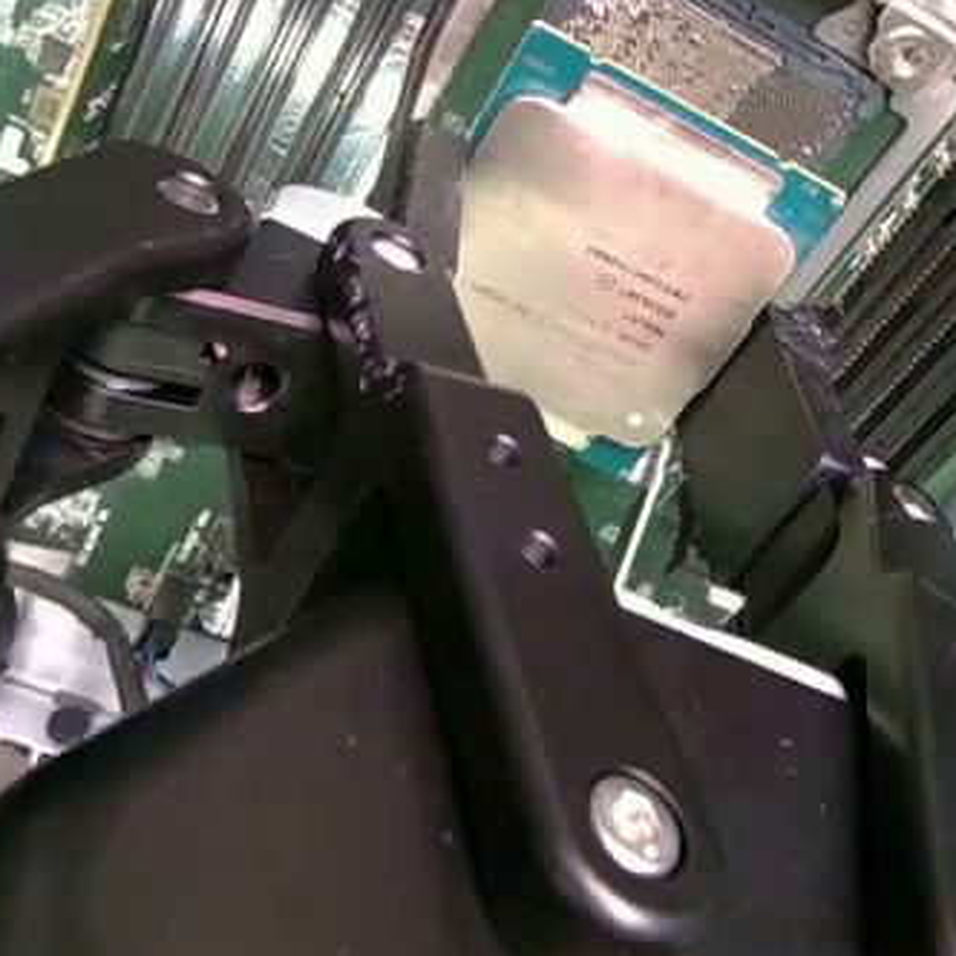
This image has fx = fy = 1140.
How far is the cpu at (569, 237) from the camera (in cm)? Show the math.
Actual span ≈ 4.2 cm
Edges: (465, 178), (743, 336)
Apparent span = √((743 − 465)² + (336 − 178)²) = 320 px
Distance from the camera = focal length × actual span ÷ apparent span = 1140 × 4.2 ÷ 320 = 15.0 cm
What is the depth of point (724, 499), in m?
0.140
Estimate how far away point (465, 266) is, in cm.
14.4
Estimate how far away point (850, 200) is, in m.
0.184
